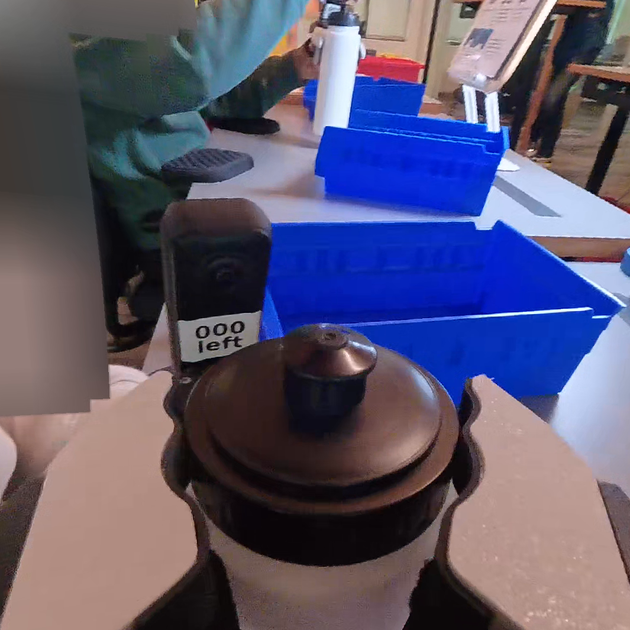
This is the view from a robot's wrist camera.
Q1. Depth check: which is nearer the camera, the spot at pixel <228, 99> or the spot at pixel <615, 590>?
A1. The spot at pixel <615, 590>.

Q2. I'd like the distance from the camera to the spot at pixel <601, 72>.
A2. 2.627 m.

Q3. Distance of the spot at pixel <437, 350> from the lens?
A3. 0.383 m.

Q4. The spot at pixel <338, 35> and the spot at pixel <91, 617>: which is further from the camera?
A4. The spot at pixel <338, 35>.

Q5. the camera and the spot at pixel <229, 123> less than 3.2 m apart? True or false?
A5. True.

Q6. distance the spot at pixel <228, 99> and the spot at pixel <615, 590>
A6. 1.358 m.

